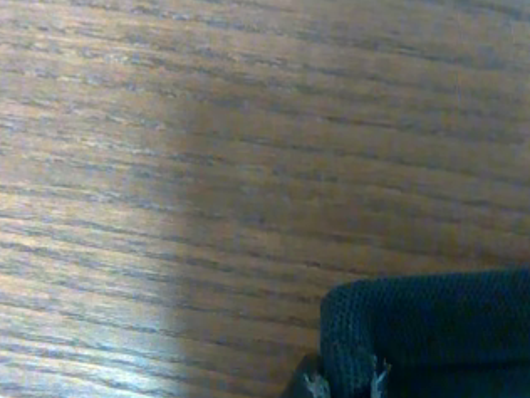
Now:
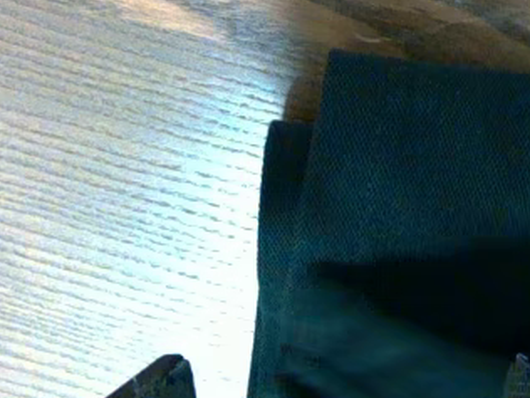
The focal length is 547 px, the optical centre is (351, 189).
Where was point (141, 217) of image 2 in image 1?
out of view
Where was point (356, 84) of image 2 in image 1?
moved
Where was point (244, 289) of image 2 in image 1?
out of view
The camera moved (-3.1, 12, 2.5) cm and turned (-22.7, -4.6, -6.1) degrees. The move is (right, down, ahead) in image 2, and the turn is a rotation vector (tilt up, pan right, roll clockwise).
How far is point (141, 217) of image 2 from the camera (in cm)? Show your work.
Match in image 1: out of view, so can't triangulate
Estimated depth ≈ 16.1 cm
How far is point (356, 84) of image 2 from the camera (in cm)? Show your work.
Match in image 1: it moved, so can't triangulate
Estimated depth ≈ 12.9 cm
